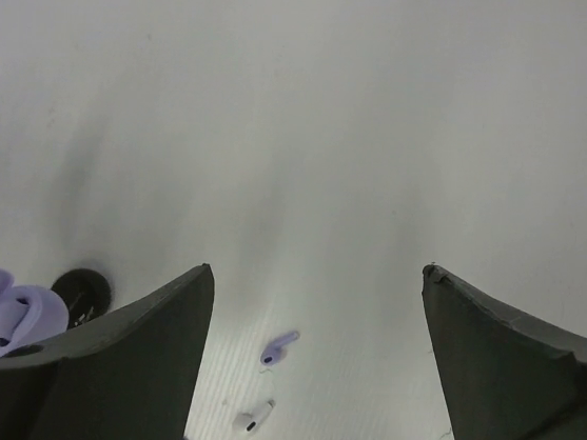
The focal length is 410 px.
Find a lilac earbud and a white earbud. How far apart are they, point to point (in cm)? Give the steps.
Lilac earbud: at (272, 356), depth ≈ 29.9 cm
White earbud: at (246, 422), depth ≈ 30.2 cm
Offset in the image plane ≈ 5.4 cm
Depth offset = 30.2 - 29.9 = 0.3 cm
Straight-line distance = √(offset in the image plane² + depth offset²) = √(5.4² + 0.3²) = 5.4 cm
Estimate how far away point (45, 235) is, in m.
0.352
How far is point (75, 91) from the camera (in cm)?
38.0
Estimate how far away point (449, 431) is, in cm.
28.8
